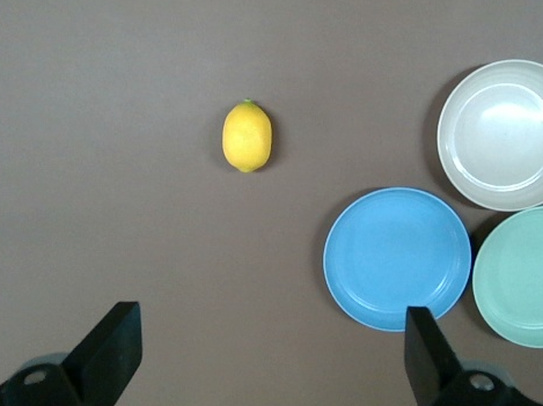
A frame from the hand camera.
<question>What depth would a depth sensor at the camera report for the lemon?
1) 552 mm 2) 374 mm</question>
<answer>1)</answer>
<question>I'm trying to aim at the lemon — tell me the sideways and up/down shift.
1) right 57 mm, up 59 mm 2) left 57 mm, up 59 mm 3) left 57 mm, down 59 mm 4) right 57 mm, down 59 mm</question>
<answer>2)</answer>
